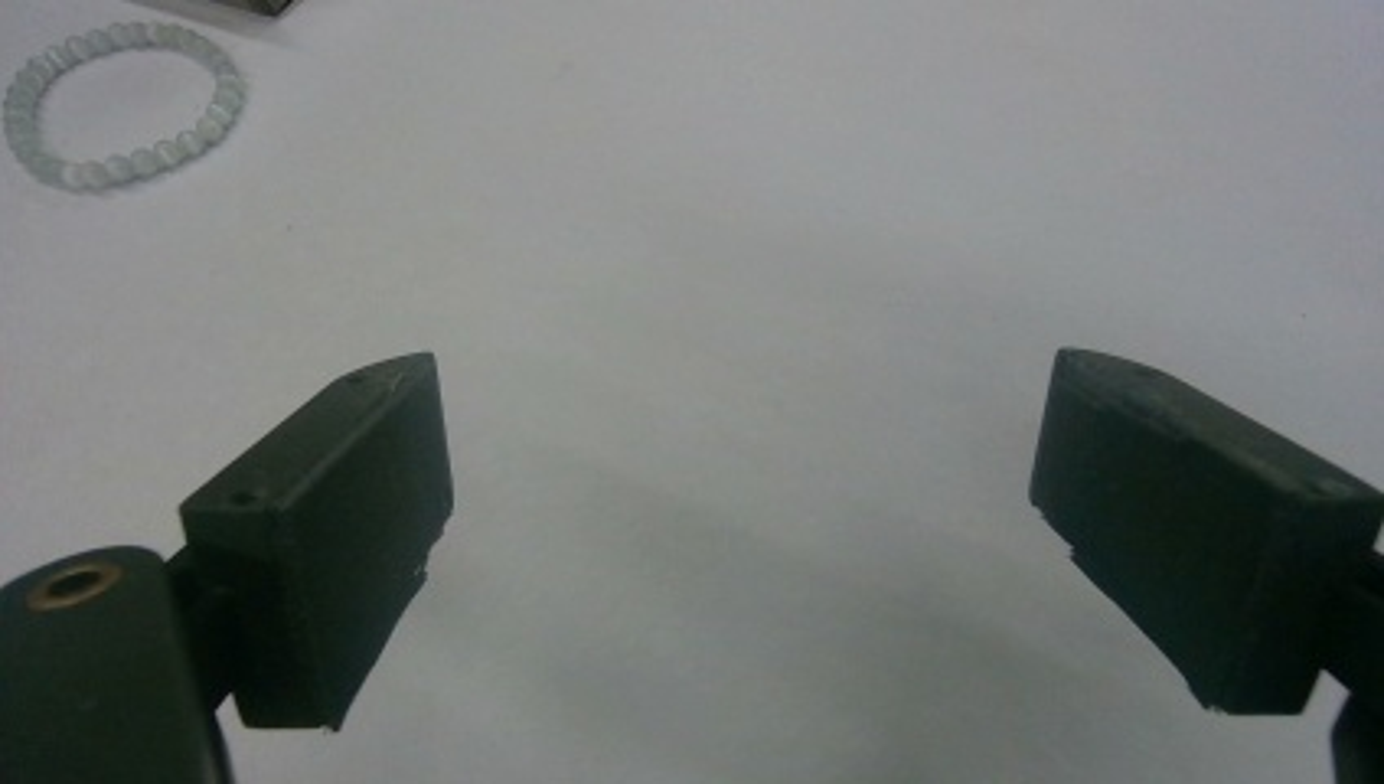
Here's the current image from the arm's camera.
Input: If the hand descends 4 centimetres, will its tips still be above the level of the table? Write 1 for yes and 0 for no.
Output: 0
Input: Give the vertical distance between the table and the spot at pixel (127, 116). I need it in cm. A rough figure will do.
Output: 0
